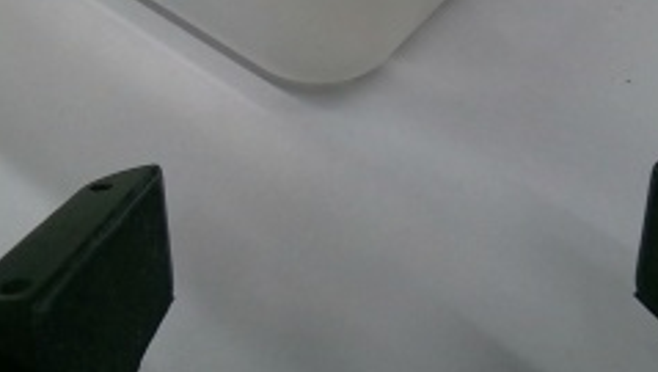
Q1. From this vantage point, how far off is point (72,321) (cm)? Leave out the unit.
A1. 6.7

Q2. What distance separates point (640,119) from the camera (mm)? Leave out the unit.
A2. 156

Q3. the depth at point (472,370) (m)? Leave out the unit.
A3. 0.120

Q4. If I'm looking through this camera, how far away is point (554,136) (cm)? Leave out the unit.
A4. 15.2

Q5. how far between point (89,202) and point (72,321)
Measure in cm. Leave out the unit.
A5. 1.9

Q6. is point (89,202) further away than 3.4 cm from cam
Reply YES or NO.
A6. YES

